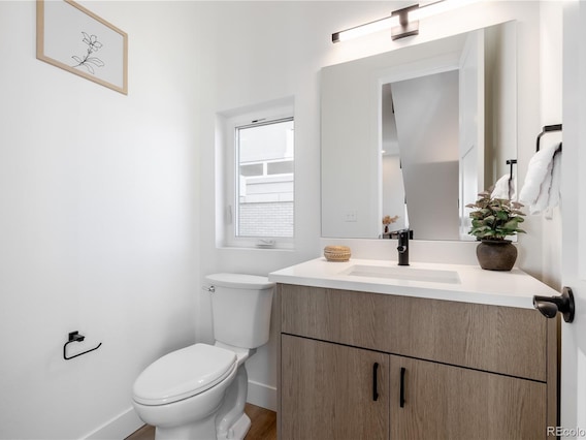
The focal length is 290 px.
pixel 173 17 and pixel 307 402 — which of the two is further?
pixel 173 17

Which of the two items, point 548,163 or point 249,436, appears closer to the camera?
point 548,163

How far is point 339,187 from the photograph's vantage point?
1.59m

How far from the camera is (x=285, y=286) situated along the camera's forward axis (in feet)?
3.66

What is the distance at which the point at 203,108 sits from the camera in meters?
2.02

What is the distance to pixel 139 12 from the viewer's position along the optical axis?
1607 mm

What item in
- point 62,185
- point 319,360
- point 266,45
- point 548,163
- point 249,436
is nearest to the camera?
point 548,163

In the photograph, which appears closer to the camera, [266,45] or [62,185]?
[62,185]

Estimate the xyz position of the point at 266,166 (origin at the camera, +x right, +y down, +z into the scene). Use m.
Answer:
(-0.18, -0.36, 1.97)

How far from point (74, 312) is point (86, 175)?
2.11 ft

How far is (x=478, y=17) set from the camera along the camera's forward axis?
131 centimetres

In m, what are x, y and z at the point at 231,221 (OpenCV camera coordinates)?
(-0.44, 0.01, 2.05)

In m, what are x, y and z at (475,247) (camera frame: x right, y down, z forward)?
(0.81, 0.12, 1.31)

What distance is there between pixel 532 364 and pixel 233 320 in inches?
50.4

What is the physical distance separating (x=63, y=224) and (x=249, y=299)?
3.08ft

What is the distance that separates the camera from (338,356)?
1.01 metres

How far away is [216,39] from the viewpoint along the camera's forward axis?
1.95 meters

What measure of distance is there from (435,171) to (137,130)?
1.61 meters

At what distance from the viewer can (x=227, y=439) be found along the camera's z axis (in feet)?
4.68

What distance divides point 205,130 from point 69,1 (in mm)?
914

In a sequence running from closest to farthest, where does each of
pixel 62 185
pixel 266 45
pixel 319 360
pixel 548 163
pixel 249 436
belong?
1. pixel 548 163
2. pixel 319 360
3. pixel 62 185
4. pixel 249 436
5. pixel 266 45

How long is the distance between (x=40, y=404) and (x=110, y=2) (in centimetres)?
191

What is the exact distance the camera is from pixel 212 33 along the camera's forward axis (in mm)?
1959
